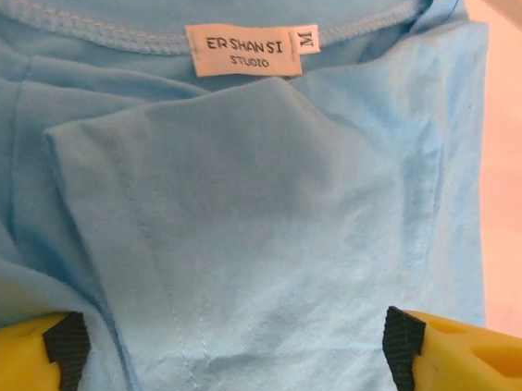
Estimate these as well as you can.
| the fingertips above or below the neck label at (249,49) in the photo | below |
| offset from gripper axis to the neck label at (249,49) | right: 6 mm, then up: 63 mm |
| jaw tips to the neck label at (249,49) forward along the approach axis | 63 mm |
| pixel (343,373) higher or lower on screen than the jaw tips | lower |
